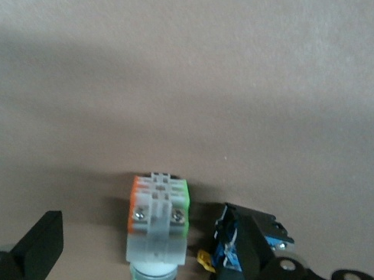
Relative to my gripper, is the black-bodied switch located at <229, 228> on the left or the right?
Right.

